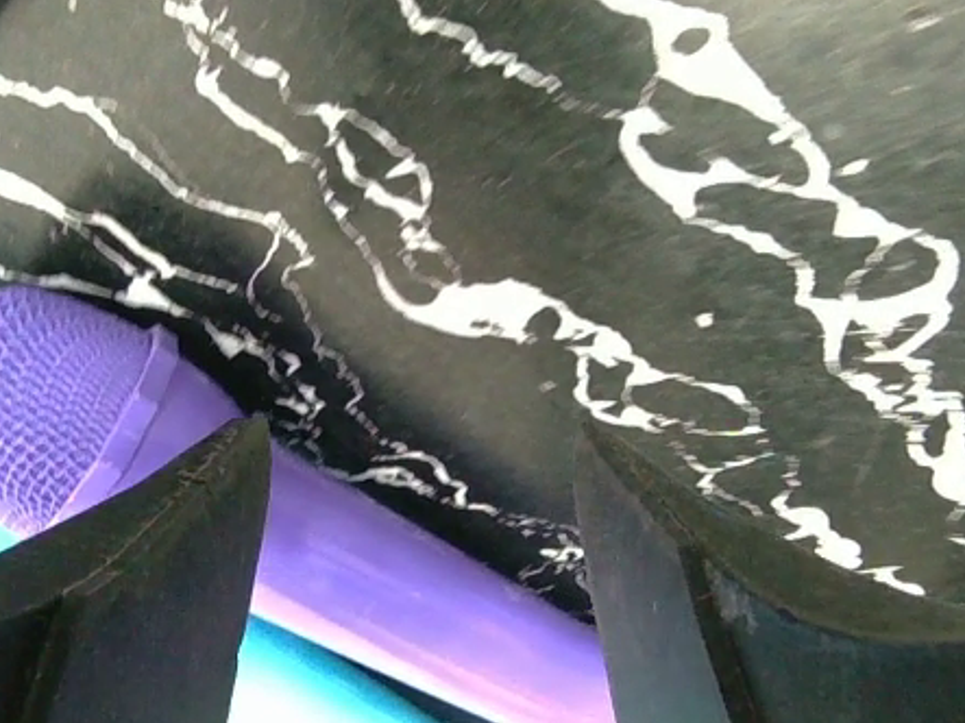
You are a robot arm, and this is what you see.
- fingertip distance (the microphone seen at (57, 406)): 64mm.
